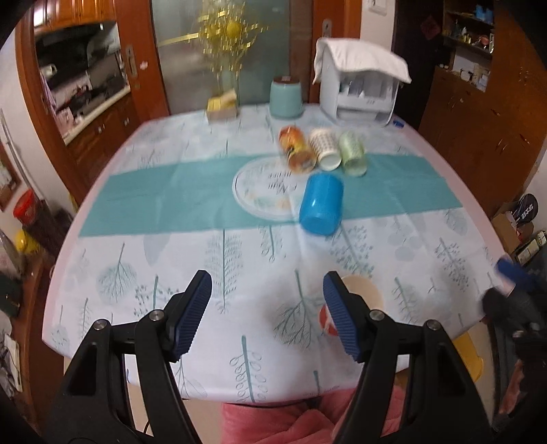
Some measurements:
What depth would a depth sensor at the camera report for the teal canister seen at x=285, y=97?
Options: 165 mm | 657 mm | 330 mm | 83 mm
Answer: 657 mm
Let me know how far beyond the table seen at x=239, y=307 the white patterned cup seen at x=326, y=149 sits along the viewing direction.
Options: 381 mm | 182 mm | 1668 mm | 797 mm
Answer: 182 mm
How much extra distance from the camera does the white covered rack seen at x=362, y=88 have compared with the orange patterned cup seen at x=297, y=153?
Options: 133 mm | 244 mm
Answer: 133 mm
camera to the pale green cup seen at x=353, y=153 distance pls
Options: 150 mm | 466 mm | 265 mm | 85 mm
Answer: 466 mm
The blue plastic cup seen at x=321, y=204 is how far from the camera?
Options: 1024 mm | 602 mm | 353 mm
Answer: 353 mm
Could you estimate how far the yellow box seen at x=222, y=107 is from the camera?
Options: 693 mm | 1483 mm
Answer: 693 mm
